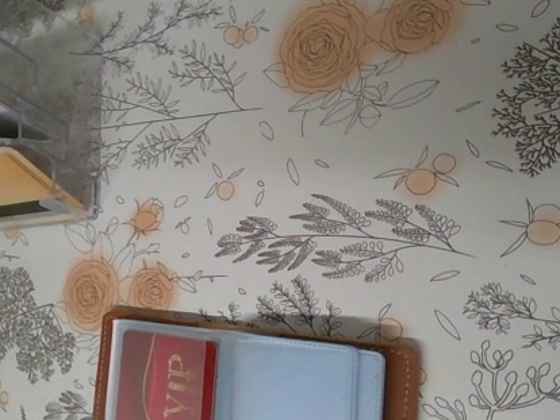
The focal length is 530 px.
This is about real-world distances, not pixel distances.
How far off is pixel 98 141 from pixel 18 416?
16.7cm

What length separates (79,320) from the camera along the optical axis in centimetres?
27.9

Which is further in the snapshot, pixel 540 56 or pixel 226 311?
pixel 226 311

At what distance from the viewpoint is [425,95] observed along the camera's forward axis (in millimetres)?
221

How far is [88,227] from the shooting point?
286mm

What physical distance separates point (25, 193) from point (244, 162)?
0.120m

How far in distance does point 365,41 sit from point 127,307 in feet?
0.561

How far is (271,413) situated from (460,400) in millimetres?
74

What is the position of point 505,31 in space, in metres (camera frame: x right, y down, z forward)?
(0.085, -0.067, 0.213)

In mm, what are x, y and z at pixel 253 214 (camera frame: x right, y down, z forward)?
(-12, 2, 245)

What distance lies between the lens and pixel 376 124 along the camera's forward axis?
0.228m

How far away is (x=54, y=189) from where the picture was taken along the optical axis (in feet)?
0.864

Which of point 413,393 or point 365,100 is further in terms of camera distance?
point 365,100

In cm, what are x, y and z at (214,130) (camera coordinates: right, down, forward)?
(-3.2, -3.9, 26.1)

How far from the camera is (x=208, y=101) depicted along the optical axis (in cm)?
26.5

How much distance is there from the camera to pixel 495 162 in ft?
0.677

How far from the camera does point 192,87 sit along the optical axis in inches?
10.65

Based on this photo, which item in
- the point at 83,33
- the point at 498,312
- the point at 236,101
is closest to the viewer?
the point at 498,312

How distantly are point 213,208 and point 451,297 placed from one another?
115 millimetres

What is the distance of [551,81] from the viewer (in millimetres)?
203

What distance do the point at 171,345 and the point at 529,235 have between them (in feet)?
0.515

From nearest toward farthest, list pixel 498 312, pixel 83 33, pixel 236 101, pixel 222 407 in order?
1. pixel 498 312
2. pixel 222 407
3. pixel 236 101
4. pixel 83 33

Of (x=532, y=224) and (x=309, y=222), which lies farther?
(x=309, y=222)
